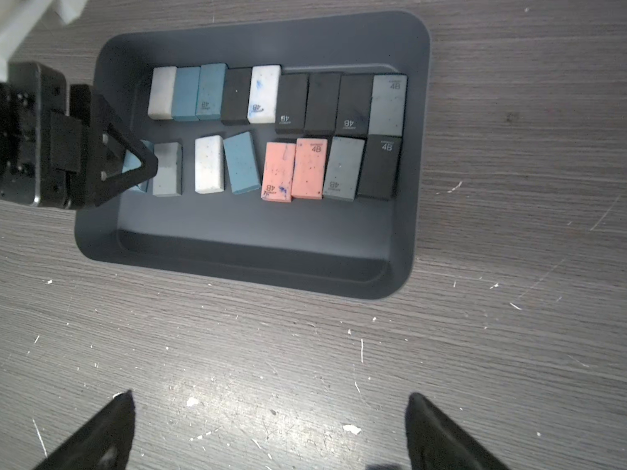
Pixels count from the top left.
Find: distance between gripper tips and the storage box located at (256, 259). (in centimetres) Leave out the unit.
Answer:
15.5
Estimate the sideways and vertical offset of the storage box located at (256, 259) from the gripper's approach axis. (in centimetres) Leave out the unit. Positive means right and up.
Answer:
(-1.9, -3.0)
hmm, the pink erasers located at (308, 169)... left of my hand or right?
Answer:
right
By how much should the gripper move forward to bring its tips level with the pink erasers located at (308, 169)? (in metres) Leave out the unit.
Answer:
0.166
